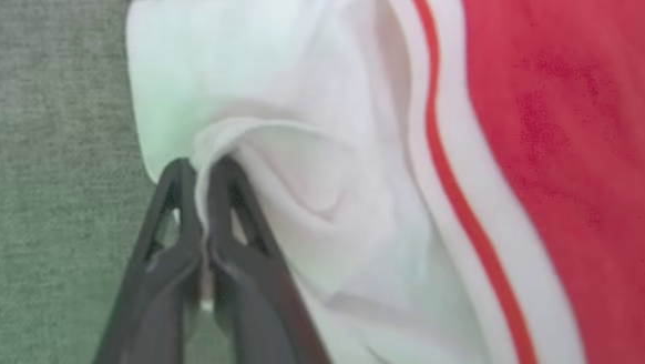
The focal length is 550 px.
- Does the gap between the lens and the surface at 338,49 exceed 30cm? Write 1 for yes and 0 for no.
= 0
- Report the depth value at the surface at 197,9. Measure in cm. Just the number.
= 11
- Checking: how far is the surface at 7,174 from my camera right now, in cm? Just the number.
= 10
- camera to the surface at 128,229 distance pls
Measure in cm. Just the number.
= 11
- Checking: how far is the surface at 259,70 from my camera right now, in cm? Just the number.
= 11
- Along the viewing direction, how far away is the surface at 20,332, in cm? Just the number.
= 11
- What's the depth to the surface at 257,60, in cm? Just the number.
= 11
